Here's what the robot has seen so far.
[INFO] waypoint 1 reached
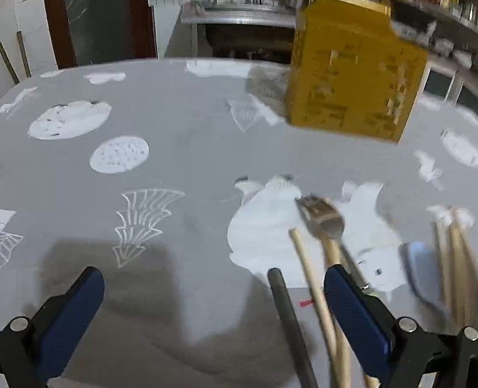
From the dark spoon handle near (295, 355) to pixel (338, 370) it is 28 mm.
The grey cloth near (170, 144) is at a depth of 262 mm.
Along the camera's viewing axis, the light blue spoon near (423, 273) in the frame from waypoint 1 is 173 mm out.
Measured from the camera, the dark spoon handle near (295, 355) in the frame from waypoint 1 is 135 mm away.
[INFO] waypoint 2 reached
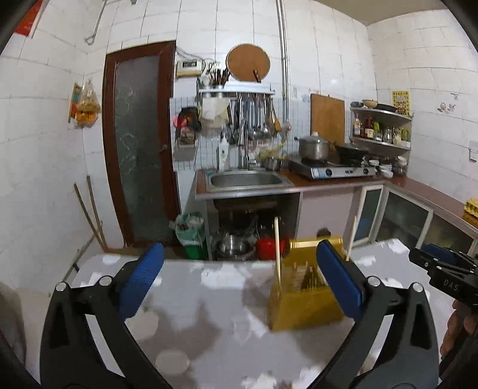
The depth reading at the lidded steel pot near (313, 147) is 1202 mm.
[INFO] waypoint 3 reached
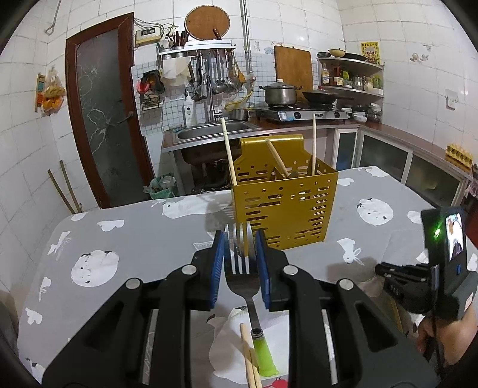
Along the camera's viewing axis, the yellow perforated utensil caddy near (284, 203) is 242 mm out.
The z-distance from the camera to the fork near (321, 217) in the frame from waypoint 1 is 203 mm.
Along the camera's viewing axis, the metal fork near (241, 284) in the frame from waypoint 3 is 108 mm out.
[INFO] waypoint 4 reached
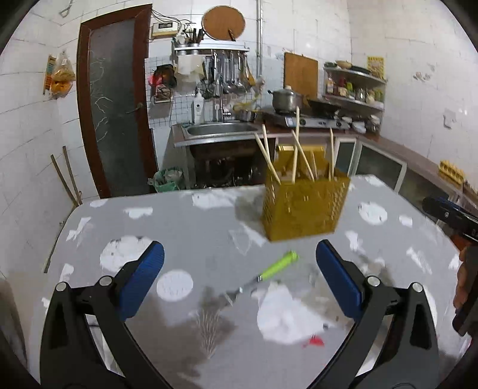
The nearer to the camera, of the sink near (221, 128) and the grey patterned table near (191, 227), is the grey patterned table.
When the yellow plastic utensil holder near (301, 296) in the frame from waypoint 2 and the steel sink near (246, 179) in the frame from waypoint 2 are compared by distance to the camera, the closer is the yellow plastic utensil holder.
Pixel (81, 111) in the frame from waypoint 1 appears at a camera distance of 302 mm.
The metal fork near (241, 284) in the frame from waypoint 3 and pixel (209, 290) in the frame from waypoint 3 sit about 48 mm from each other.
